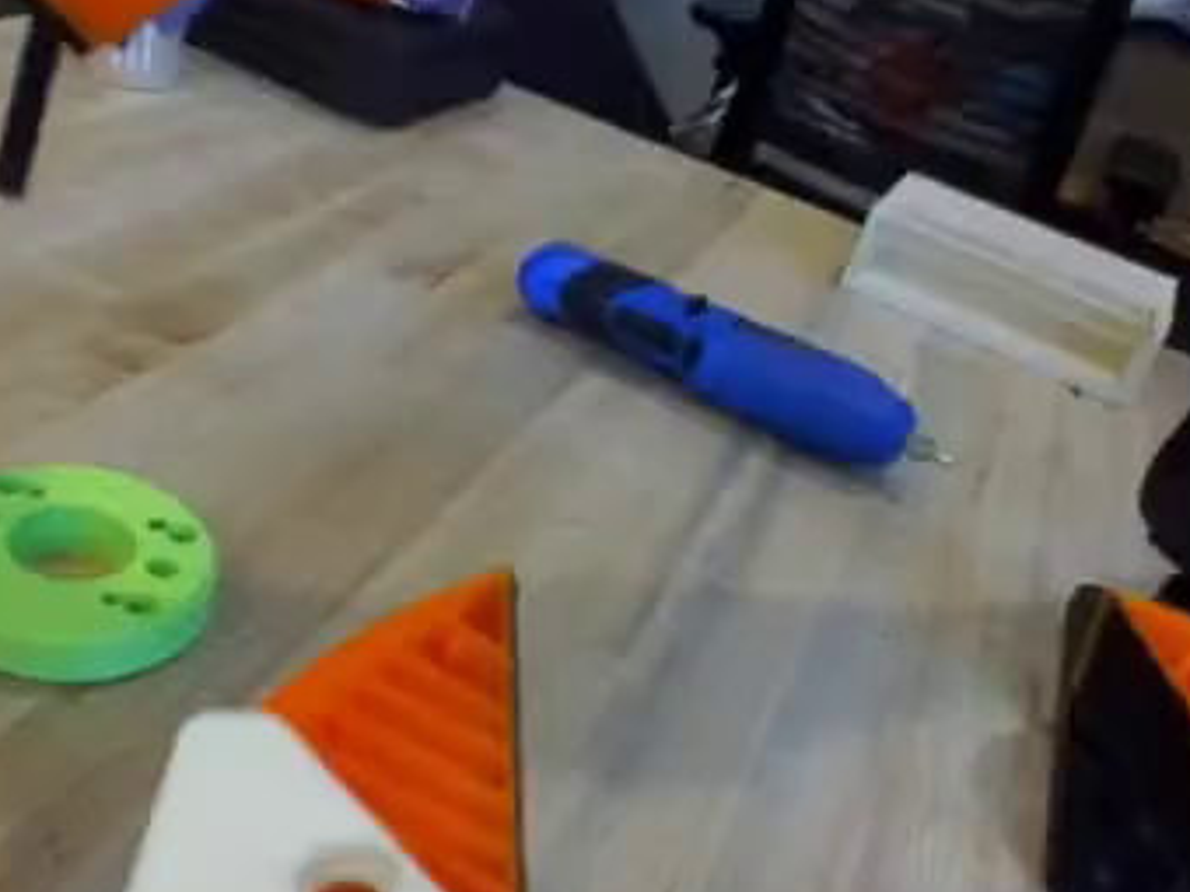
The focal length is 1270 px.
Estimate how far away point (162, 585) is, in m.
0.40
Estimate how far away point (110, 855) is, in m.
0.34
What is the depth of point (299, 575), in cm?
45.0
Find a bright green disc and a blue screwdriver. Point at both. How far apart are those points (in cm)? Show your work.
Bright green disc: pixel (68, 561), depth ≈ 41.7 cm
Blue screwdriver: pixel (750, 369), depth ≈ 60.1 cm
Gap in the image plane ≈ 27.5 cm
Depth gap = 60.1 - 41.7 = 18.4 cm
Straight-line distance = √(gap in the image plane² + depth gap²) = √(27.5² + 18.4²) = 33.1 cm
